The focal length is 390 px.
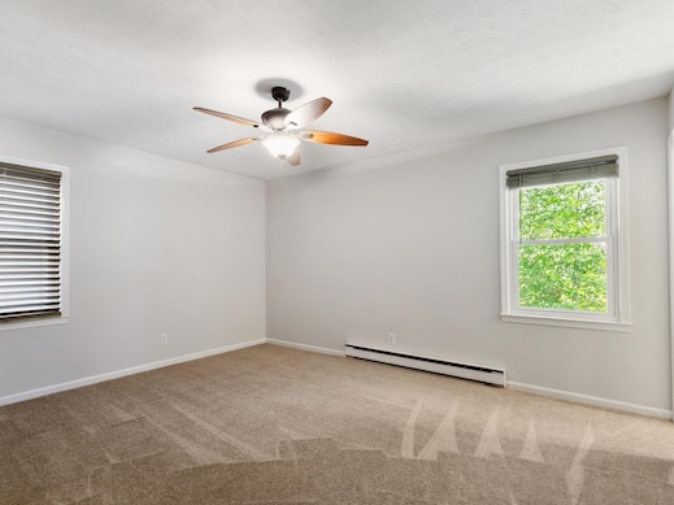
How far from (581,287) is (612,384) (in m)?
0.82

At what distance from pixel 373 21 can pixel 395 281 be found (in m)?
2.95

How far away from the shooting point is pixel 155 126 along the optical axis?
352 cm

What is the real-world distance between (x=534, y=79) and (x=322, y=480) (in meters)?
2.94

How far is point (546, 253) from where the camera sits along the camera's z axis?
363 centimetres

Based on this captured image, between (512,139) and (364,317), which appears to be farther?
(364,317)

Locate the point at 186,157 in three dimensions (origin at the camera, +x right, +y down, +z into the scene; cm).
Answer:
(-178, -112, 453)

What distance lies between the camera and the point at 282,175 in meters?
5.49

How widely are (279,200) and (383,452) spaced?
3.93 metres

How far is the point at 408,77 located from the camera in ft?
8.83

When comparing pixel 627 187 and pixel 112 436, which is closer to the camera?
pixel 112 436

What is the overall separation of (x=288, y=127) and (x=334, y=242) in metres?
2.43

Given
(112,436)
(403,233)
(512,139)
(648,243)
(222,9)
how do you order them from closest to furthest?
(222,9) < (112,436) < (648,243) < (512,139) < (403,233)

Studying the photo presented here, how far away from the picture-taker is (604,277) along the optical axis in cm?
337

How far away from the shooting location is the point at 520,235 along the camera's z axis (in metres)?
3.77

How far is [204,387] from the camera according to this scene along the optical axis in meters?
3.68

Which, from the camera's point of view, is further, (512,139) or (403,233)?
(403,233)

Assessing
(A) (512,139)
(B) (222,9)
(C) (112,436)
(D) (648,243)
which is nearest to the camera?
(B) (222,9)

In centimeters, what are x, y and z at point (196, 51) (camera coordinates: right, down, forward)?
(-84, -119, 229)

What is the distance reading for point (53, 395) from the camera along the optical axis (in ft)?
11.2

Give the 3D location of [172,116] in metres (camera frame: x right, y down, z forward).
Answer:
(-1.41, -1.16, 3.28)

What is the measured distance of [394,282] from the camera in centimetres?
454

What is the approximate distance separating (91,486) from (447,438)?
2182 millimetres
